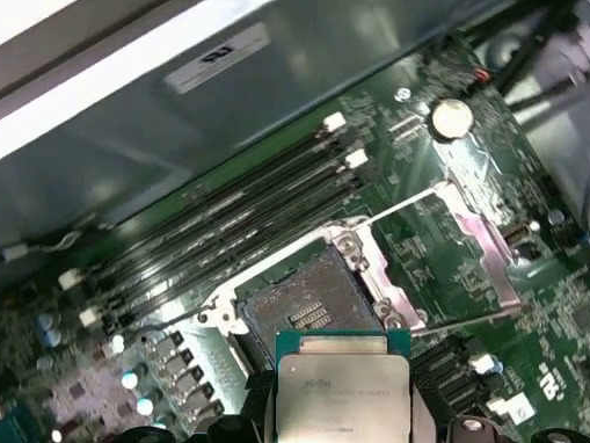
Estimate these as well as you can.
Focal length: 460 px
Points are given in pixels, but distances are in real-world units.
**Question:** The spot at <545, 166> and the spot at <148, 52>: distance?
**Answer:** Just about 22.7 centimetres.

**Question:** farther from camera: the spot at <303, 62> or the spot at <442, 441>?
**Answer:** That's the spot at <303, 62>.

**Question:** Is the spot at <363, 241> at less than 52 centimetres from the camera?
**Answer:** yes

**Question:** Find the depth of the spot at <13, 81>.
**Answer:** Maybe 8.7 centimetres.

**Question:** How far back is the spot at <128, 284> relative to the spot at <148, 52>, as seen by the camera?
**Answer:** The gap is 14.9 centimetres.

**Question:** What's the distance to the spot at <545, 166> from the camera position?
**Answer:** About 24.3 centimetres.

